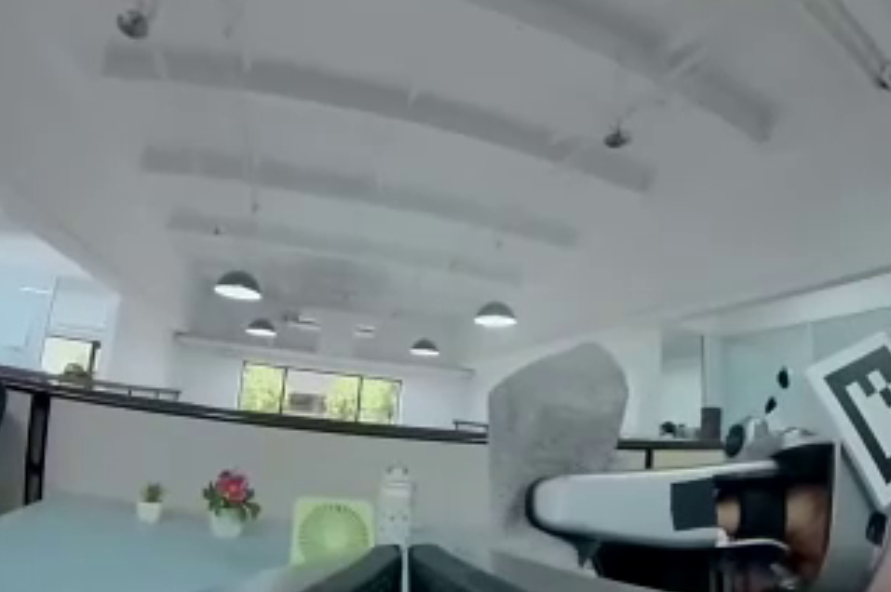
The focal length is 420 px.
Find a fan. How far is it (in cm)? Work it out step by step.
Location: (328, 531)
Edge pixels: (291, 530), (375, 530)
Span in the image = 375 - 291 = 84 px
Real span ≈ 13.4 cm
Distance = focal length · real span / span in the image = 420 · 13.4 / 84 = 67.0 cm
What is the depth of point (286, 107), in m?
3.539
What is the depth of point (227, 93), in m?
3.335
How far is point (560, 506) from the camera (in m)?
0.163
